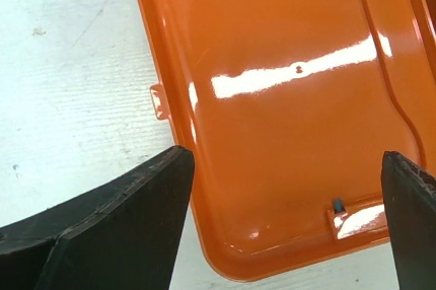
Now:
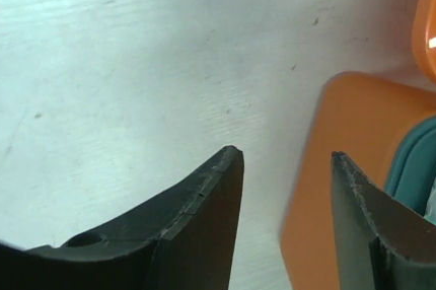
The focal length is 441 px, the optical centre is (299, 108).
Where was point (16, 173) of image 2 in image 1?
[101, 33]
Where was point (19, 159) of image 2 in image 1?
[106, 21]
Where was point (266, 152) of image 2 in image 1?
hidden
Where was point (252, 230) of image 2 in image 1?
hidden
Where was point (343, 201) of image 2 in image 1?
on the gripper
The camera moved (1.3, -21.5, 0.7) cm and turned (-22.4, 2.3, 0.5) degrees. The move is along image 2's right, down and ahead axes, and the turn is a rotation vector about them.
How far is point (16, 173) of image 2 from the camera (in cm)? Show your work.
Same point in image 1: (101, 33)
Lens distortion: small
Without the rotation = (101, 33) rotated by (22.4, -2.3, -0.5) degrees = (43, -170)
Disparity in y = -170 - 173 = -343 px
Pixels from centre = -170 - 108 = -278 px
Depth = (focal length × move down - pixels from centre × move ahead) / disparity = (441 × (-21.5) - (-278) × 0.7) / (-343) = (-9481.5 - (-194.6)) / (-343) = -9286.9 / (-343) = 27.1 cm
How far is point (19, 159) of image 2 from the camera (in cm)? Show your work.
Same point in image 1: (106, 21)
Lens distortion: small
Without the rotation = (106, 21) rotated by (22.4, -2.3, -0.5) degrees = (46, -187)
Disparity in y = -187 - 159 = -346 px
Pixels from centre = -187 - 108 = -295 px
Depth = (focal length × move down - pixels from centre × move ahead) / disparity = (441 × (-21.5) - (-295) × 0.7) / (-346) = (-9481.5 - (-206.5)) / (-346) = -9275 / (-346) = 26.8 cm
